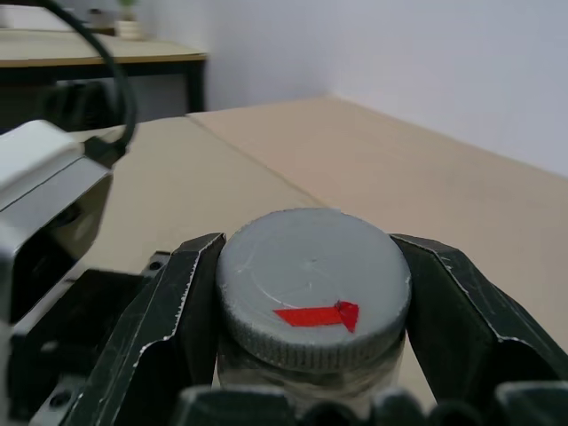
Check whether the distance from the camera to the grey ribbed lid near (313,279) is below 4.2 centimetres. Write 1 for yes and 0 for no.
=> 0
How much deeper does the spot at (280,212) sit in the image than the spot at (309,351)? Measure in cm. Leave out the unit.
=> 3.2
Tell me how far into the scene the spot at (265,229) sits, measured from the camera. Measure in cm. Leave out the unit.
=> 9.3
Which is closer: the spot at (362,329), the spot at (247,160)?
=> spot at (362,329)
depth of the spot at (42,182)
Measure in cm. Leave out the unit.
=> 10.1
